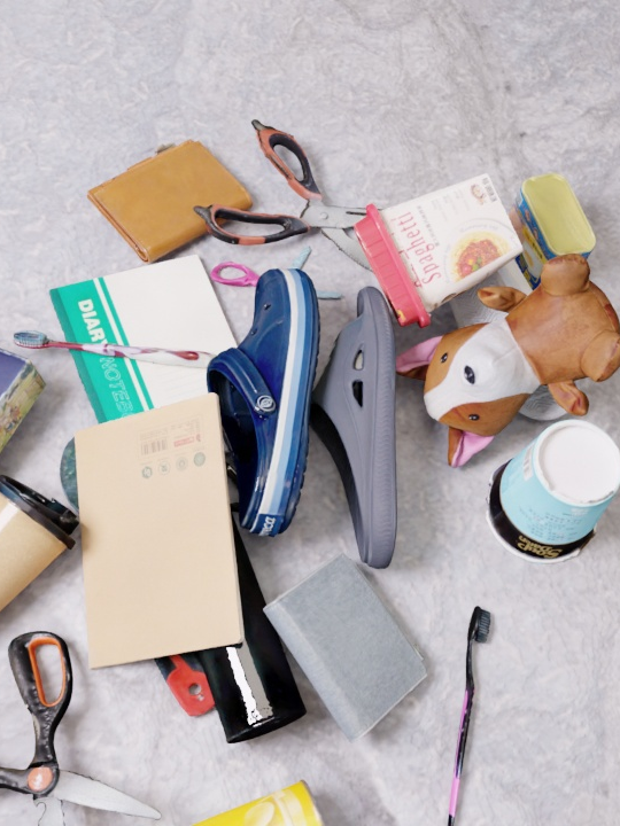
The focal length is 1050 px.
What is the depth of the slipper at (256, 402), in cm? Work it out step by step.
Edge pixels: (278, 268), (249, 533)
Real size parallel to the image plane ≈ 23.3 cm
Apparent size = √((278 - 249)² + (533 - 268)²) = 267 px
Distance from the camera = focal length × real size / apparent size = 1050 × 23.3 / 267 = 91.6 cm
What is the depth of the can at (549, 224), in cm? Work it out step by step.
Edge pixels: (540, 174), (585, 257)
Real size parallel to the image plane ≈ 9.5 cm
Apparent size = √((585 - 540)² + (257 - 174)²) = 94 px
Distance from the camera = focal length × real size / apparent size = 1050 × 9.5 / 94 = 106.1 cm
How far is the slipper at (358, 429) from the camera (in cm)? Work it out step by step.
Edge pixels: (367, 287), (367, 565)
Real size parallel to the image plane ≈ 25.0 cm
Apparent size = 565 - 287 = 278 px
Distance from the camera = focal length × real size / apparent size = 1050 × 25.0 / 278 = 94.4 cm
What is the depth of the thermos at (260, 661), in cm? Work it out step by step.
Edge pixels: (231, 503), (301, 716)
Real size parallel to the image plane ≈ 18.9 cm
Apparent size = √((301 - 231)² + (716 - 503)²) = 224 px
Distance from the camera = focal length × real size / apparent size = 1050 × 18.9 / 224 = 88.6 cm
